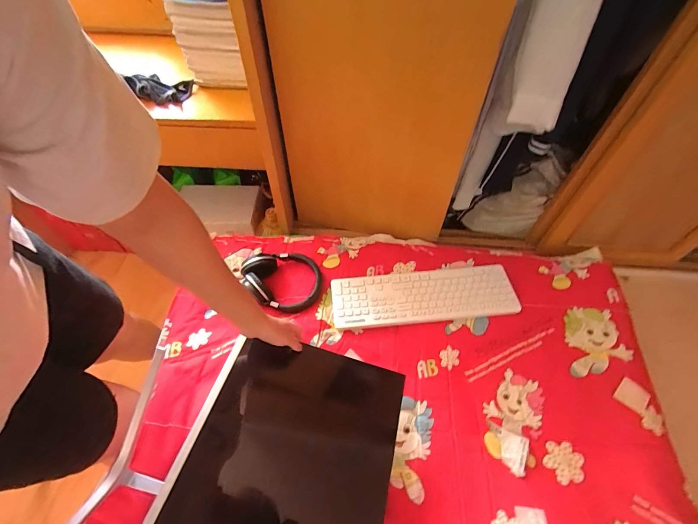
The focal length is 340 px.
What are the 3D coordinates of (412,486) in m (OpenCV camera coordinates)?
(0.113, 0.402, 0.601)

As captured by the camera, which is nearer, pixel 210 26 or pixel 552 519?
pixel 552 519

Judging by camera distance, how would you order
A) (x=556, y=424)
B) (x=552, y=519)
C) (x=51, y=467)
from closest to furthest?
(x=51, y=467) → (x=552, y=519) → (x=556, y=424)

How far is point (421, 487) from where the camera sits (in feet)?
1.967

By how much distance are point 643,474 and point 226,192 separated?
139.3cm

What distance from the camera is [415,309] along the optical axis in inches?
30.75

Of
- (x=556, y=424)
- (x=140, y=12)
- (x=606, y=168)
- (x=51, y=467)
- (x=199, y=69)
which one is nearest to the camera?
(x=51, y=467)

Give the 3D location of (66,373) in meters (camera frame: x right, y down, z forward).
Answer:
(-0.463, 0.183, 0.550)

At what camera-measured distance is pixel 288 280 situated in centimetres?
82.2

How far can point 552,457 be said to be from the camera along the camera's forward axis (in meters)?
0.625

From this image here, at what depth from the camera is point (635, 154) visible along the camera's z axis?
28.11 inches

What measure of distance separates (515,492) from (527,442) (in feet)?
0.301

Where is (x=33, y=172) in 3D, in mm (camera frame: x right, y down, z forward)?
(-220, -62, 234)

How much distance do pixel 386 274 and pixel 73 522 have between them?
26.87 inches

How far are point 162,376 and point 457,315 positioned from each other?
2.124ft

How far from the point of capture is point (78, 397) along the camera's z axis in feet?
1.799

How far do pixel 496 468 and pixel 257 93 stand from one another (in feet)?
2.763

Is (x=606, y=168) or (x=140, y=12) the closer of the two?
(x=606, y=168)

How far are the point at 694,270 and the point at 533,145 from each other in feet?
2.199

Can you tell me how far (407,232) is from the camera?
103.5 cm

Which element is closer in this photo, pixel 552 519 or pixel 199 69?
pixel 552 519

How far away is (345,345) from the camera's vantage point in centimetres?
75.6

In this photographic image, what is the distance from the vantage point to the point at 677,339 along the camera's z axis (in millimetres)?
901
